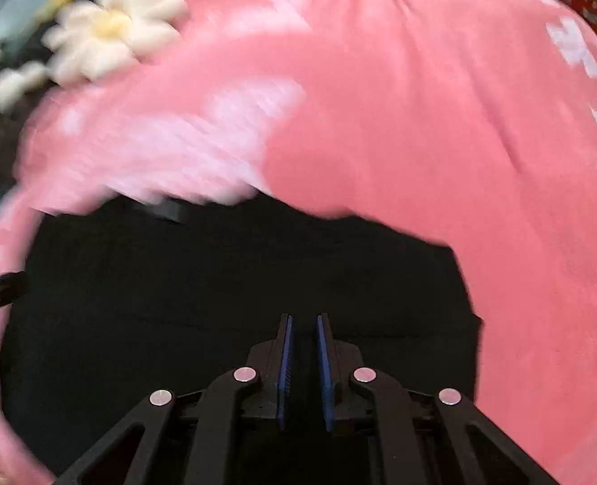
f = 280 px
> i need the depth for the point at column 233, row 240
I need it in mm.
The point at column 233, row 240 lies at roughly 173 mm from the camera.
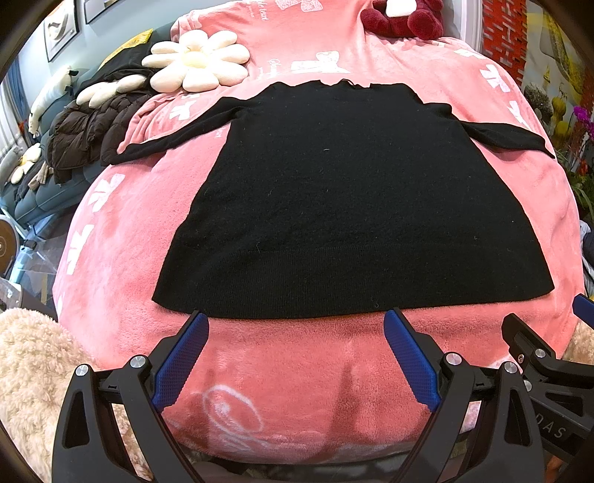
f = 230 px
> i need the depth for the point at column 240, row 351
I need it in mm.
The point at column 240, row 351 lies at roughly 157 mm from the camera.
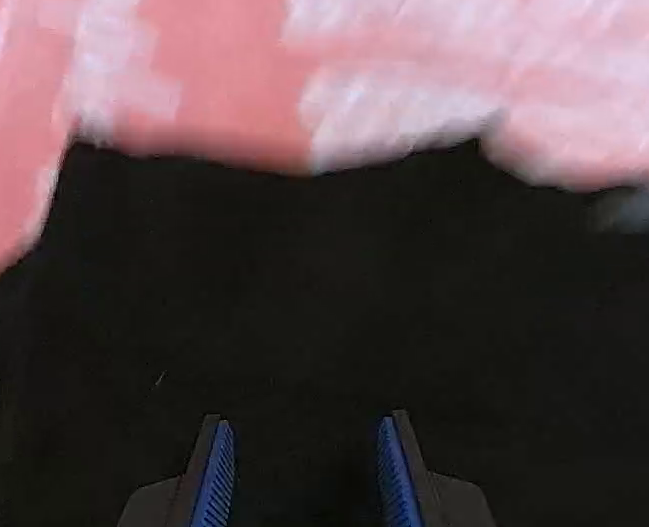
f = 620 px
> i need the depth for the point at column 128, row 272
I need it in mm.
The point at column 128, row 272 lies at roughly 177 mm from the camera.
